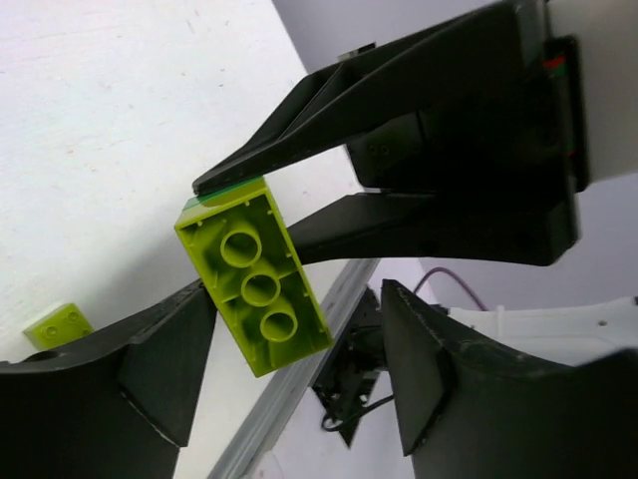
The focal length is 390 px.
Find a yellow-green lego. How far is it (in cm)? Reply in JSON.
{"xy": [233, 235], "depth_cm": 13.6}
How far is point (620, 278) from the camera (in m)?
0.628
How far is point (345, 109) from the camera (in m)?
0.130
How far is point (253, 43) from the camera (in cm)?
52.0
